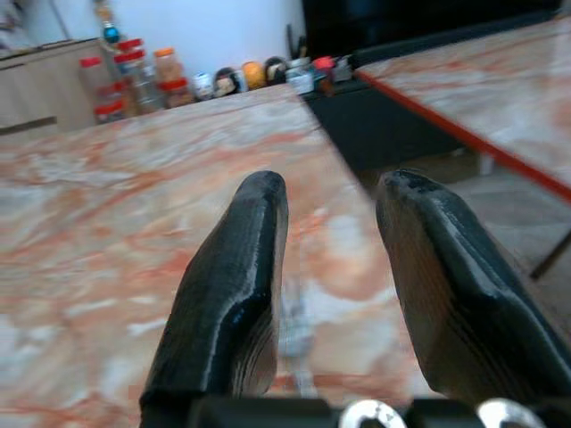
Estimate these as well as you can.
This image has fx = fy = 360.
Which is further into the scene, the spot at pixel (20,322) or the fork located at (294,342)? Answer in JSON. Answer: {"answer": "spot at pixel (20,322)"}
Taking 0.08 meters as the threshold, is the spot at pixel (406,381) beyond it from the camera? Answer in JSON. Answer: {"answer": true}
